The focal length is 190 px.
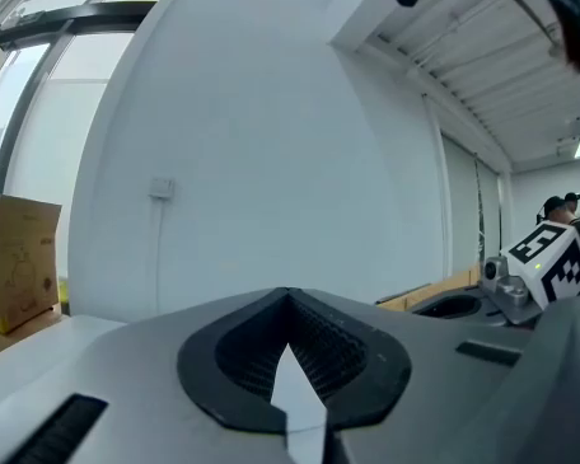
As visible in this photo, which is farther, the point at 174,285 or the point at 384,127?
the point at 384,127

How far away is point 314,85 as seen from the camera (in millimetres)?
821

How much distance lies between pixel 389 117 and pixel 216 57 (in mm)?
1086

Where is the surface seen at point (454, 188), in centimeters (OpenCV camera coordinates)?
(184.4, -41.2, 173.9)

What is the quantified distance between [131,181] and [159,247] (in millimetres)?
268

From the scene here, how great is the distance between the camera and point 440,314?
0.599ft

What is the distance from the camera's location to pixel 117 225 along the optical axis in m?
0.55

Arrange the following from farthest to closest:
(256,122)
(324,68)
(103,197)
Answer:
(324,68) > (256,122) > (103,197)

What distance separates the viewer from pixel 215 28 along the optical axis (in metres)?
0.61

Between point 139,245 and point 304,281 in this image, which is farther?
point 304,281

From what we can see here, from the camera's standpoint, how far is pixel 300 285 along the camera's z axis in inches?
32.34

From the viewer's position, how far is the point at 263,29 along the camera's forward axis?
698 mm

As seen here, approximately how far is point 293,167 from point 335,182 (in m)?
0.22

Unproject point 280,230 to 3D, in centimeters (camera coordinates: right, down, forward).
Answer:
(-3.9, -0.4, 78.1)

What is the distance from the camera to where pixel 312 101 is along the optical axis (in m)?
0.82

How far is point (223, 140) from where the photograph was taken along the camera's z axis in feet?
2.22

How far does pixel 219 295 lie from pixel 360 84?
1376 mm

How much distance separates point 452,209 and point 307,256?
1.89m

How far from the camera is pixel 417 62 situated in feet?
3.46

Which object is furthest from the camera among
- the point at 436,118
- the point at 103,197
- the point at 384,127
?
the point at 436,118

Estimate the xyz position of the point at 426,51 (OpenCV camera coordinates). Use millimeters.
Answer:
(1120, -1364, 920)

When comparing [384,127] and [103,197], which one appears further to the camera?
[384,127]

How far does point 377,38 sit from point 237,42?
3.401 ft
